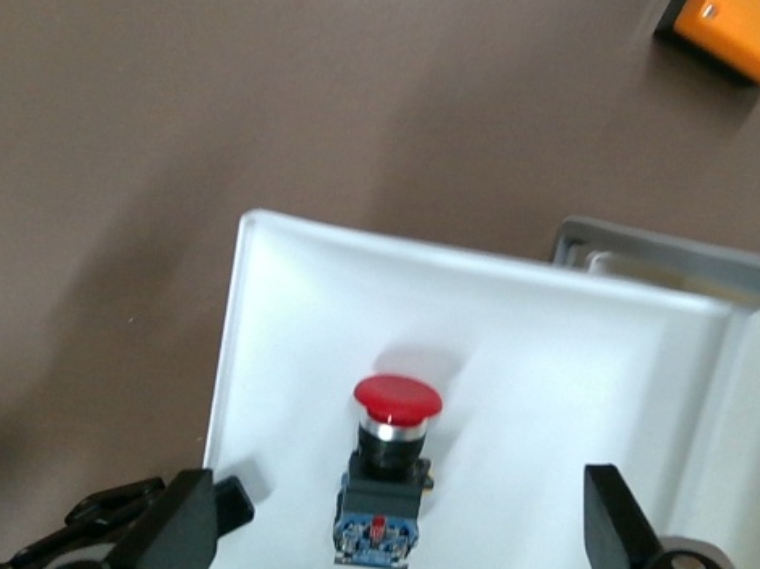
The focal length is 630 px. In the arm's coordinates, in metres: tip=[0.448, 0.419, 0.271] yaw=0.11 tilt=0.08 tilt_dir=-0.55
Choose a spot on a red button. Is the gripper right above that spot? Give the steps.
Red button: pixel (395, 400)
Spot straight below the gripper: (397, 354)
Offset right in the image ≈ -0.001 m
Offset up in the image ≈ -0.013 m
Image right, in the arm's axes = (cos(yaw), sin(yaw)) = (cos(0.11), sin(0.11)) = (0.994, 0.110)
Image up, in the arm's axes = (-sin(yaw), cos(yaw)) = (-0.110, 0.994)
Move = offset right × image right + offset up × image up = -0.001 × (0.994, 0.110) + (-0.013) × (-0.110, 0.994) = (0.000, -0.013) m
New position = tip + move = (0.448, 0.419) + (0.000, -0.013) = (0.448, 0.406) m
Distance to move = √(0.000² + (-0.013)²) = 0.013 m
Lined up (within 0.02 m)? 0.013 < 0.02, so yes
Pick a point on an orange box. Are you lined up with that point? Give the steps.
Orange box: pixel (757, 4)
Spot straight below the gripper: (397, 354)
Offset right in the image ≈ 0.215 m
Offset up in the image ≈ 0.167 m
Image right, in the arm's axes = (cos(yaw), sin(yaw)) = (cos(0.11), sin(0.11)) = (0.994, 0.110)
Image up, in the arm's axes = (-sin(yaw), cos(yaw)) = (-0.110, 0.994)
Move = offset right × image right + offset up × image up = 0.215 × (0.994, 0.110) + 0.167 × (-0.110, 0.994) = (0.195, 0.190) m
New position = tip + move = (0.448, 0.419) + (0.195, 0.190) = (0.643, 0.609) m
Distance to move = √(0.195² + 0.190²) = 0.272 m
Lined up (within 0.02 m)? 0.272 ≥ 0.02, so no
